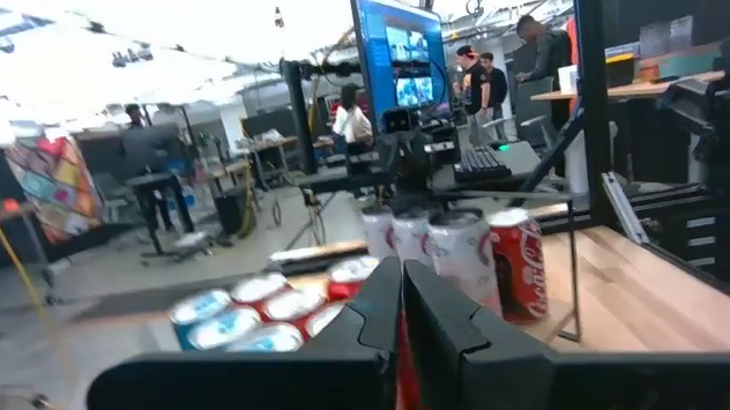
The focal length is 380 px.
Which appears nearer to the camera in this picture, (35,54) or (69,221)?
(35,54)

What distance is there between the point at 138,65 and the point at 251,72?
1.391 m

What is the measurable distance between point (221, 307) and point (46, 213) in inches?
229.13

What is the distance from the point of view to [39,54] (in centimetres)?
431.8

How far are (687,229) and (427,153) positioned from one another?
562 mm

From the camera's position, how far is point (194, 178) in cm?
450.8

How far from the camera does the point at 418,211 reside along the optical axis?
39.4 centimetres

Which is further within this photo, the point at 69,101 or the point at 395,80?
the point at 69,101

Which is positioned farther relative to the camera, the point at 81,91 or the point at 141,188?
the point at 81,91

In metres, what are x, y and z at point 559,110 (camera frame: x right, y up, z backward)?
(1.686, 0.820, -3.219)

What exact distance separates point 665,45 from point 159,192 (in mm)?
4839

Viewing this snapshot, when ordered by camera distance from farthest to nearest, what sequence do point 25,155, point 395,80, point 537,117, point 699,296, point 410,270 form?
point 25,155 > point 537,117 > point 395,80 > point 699,296 > point 410,270

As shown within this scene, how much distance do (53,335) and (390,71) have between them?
333.3 centimetres

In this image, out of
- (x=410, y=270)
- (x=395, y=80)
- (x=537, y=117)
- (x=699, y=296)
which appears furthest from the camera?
(x=537, y=117)

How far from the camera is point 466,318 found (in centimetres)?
6.9

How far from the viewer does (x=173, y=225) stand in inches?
184.62

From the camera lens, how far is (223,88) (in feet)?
16.688

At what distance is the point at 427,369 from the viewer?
7.7cm

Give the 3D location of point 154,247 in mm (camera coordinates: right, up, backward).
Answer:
(-2551, -517, -4511)

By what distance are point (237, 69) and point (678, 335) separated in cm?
548.2

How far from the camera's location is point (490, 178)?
41.47 inches

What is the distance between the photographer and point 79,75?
4.567 meters

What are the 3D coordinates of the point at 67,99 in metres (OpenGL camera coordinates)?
(-3.637, 1.286, -4.562)
